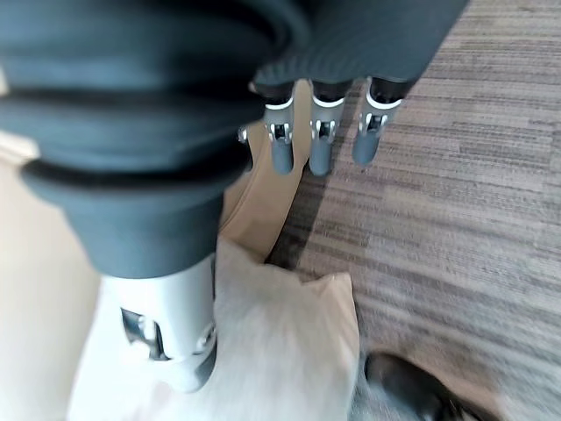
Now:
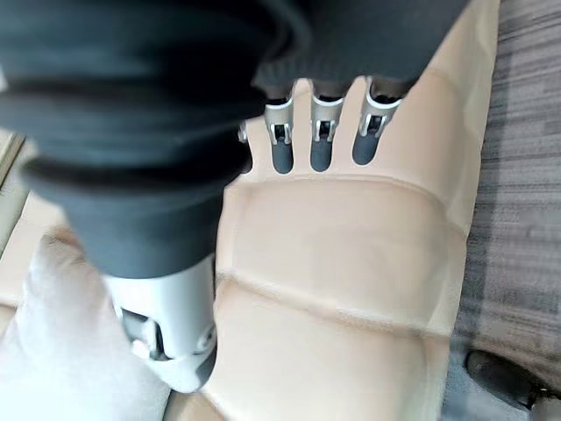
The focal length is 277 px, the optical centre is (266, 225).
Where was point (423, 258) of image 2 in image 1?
hidden
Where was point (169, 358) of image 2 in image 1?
on the gripper
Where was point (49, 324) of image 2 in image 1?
out of view
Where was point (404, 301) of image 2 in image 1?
hidden
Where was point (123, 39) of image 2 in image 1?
on the gripper
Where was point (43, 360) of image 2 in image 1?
out of view
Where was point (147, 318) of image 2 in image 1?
on the gripper
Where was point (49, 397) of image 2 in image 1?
out of view
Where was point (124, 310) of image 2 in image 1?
on the gripper
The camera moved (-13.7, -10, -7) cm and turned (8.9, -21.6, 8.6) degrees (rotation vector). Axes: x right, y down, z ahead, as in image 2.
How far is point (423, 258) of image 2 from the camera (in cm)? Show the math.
Same point in image 1: hidden, so can't triangulate
Depth ≈ 37.5 cm
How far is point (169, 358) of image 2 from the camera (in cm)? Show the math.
Same point in image 1: it moves with the camera, so can't triangulate
Depth ≈ 7.1 cm
